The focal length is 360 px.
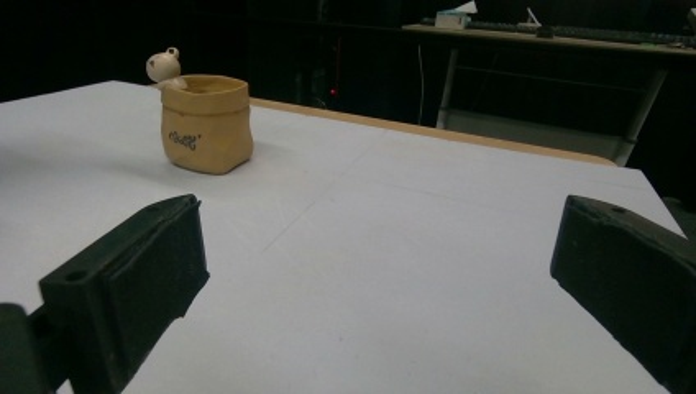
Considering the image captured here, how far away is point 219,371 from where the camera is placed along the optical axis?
0.536 feet

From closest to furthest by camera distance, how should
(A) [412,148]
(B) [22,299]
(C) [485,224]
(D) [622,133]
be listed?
(B) [22,299] < (C) [485,224] < (A) [412,148] < (D) [622,133]

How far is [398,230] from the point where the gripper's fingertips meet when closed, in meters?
0.16

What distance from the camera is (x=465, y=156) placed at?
402 millimetres

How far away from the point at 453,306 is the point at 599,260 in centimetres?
13.9

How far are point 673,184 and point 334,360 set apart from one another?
74.85 inches

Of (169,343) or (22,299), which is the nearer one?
(169,343)

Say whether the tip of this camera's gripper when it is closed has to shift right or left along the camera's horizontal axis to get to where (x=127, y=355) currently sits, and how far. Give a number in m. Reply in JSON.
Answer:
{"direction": "left", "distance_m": 0.047}

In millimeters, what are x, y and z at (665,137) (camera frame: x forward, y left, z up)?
(1410, -1267, 238)

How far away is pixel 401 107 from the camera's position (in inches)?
69.15

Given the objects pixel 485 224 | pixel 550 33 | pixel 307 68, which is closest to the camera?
pixel 485 224

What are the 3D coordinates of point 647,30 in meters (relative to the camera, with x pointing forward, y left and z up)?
(1.440, -1.219, 0.676)

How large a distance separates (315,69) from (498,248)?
1.92 metres

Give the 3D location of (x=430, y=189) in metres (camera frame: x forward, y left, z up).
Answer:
(0.328, -0.077, 0.007)

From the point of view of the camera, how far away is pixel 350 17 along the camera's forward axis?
1.86 metres

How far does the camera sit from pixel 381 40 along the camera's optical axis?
111.0 centimetres

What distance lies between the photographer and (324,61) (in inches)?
79.88

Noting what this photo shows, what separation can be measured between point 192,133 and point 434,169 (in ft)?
0.77

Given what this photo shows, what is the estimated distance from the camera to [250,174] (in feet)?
1.11

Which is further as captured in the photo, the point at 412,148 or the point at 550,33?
the point at 550,33

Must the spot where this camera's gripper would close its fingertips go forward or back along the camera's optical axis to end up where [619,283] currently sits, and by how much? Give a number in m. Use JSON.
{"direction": "back", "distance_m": 0.041}

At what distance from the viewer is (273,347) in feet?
0.58

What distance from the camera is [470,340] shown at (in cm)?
18.5

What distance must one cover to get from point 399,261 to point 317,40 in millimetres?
1944

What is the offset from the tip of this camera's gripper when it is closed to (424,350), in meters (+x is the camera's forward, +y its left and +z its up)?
(0.066, -0.030, -0.071)

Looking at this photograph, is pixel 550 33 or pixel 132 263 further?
pixel 550 33

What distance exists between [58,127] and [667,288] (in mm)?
553
